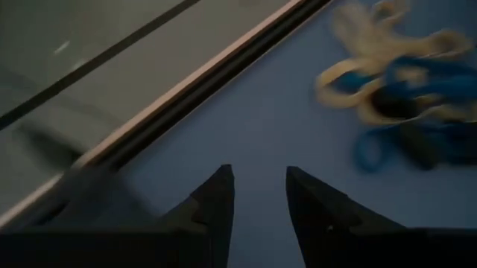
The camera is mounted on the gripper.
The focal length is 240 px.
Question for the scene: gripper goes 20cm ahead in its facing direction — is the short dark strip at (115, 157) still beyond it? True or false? false
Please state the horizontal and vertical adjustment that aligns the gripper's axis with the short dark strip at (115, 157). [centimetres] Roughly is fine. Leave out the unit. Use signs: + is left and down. 14, 5
